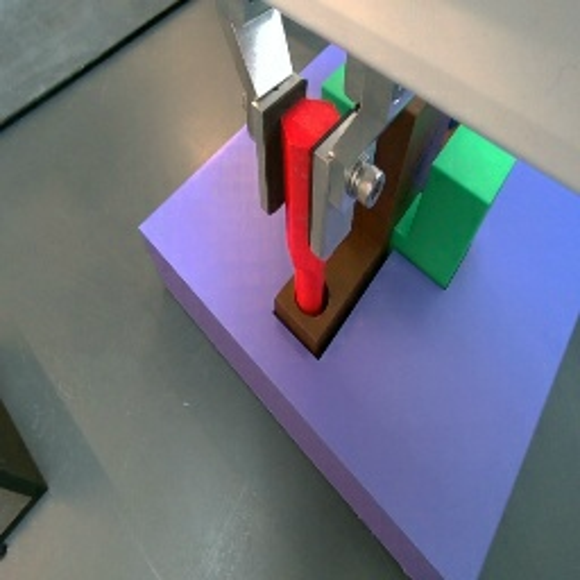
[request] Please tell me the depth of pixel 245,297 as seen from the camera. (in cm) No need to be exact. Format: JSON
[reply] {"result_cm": 21}
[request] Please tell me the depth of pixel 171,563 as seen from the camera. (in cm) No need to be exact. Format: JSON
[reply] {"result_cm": 20}
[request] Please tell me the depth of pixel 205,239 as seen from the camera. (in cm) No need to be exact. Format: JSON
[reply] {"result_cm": 22}
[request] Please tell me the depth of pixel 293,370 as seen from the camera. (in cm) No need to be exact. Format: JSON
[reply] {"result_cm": 19}
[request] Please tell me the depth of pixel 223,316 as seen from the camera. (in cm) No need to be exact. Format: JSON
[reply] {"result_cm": 20}
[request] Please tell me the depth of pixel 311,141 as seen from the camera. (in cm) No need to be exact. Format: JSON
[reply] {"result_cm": 13}
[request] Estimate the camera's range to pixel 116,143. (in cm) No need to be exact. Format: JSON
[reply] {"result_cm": 34}
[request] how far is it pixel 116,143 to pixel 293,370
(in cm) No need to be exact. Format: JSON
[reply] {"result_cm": 26}
